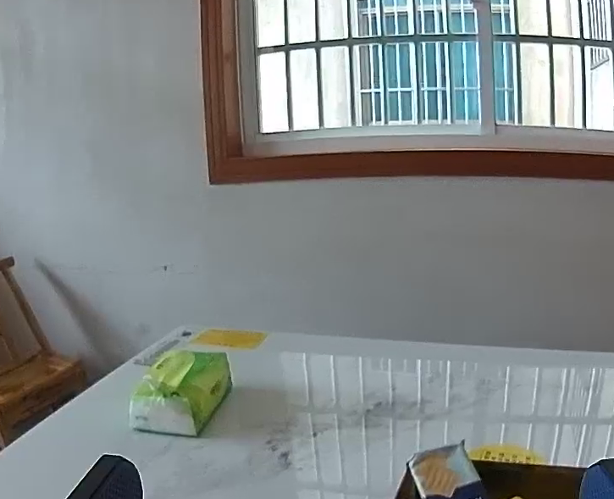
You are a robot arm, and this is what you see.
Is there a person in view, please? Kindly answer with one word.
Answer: No
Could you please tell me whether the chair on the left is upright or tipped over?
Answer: The chair is standing upright.
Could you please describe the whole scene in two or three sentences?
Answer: A glossy, pale marbled table stands near a plain wall, with a green and white soft pack on it and a dark box holding a small packet at the front. Above the table is a wood-framed window with bars, and part of a wooden chair shows on the left. Dark gripper tips are visible at the bottom edge.
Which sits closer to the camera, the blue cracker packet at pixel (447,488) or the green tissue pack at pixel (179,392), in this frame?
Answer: The blue cracker packet
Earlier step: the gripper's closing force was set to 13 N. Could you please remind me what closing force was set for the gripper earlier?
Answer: The gripper's closing force was set to 13 N.
